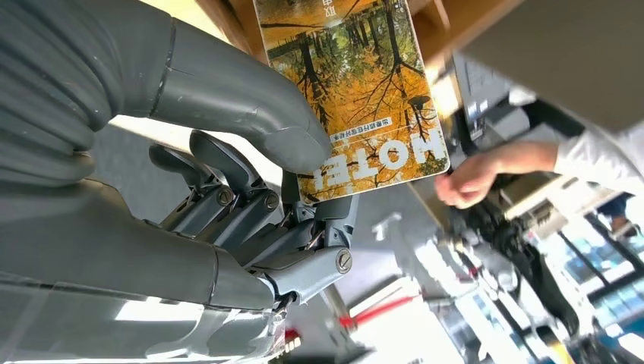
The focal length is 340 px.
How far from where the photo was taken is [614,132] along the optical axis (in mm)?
236

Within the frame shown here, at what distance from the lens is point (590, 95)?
253 millimetres

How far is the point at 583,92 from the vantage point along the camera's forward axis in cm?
25.6

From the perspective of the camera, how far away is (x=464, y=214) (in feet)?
6.390

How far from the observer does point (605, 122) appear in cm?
24.1
